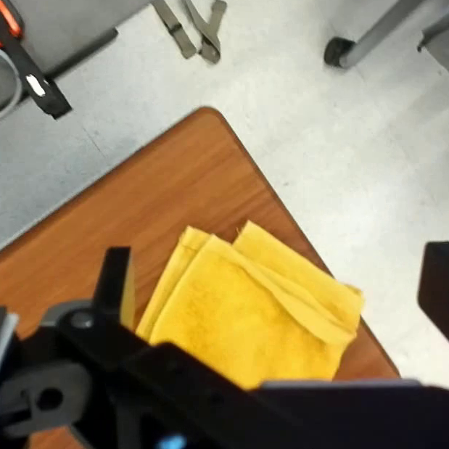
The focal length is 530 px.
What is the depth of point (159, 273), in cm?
47.8
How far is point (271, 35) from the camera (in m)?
1.213
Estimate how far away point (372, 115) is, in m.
1.239
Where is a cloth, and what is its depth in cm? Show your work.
Location: (249, 307)
Edges: (166, 266), (343, 351)
Span in pixels = √((343 − 166)² + (351 − 266)²) = 196 px
Actual span ≈ 17.5 cm
Distance = focal length × actual span / span in pixels = 530 × 17.5 / 196 = 47.3 cm
